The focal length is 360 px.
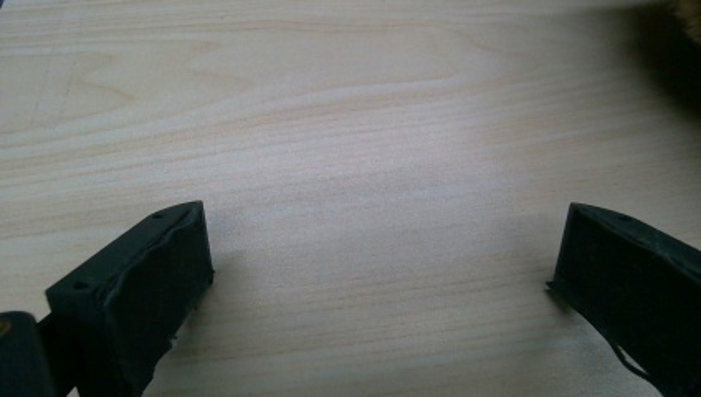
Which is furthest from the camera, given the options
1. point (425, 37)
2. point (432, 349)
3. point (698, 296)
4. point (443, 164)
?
point (425, 37)

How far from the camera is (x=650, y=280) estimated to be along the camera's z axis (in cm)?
6.6

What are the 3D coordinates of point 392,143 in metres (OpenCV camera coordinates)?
(0.014, -0.019, 0.121)

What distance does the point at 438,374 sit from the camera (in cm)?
9.4

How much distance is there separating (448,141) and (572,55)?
64 millimetres

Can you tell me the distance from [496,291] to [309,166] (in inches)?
2.70

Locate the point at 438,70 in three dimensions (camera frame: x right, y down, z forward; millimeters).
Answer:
(33, -47, 132)

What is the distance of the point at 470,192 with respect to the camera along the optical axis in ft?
0.376

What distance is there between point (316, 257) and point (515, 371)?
0.062m

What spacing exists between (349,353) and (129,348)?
5.4cm

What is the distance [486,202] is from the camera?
4.46 inches

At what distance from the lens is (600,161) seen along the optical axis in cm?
11.8

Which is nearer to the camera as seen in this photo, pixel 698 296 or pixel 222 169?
pixel 698 296

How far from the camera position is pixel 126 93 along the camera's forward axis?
13.2 centimetres

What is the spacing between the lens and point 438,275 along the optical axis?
4.12 inches

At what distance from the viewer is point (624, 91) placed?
0.129 m

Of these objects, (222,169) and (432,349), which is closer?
(432,349)

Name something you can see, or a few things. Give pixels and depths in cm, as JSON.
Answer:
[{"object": "table", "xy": [348, 124], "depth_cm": 12.3}]
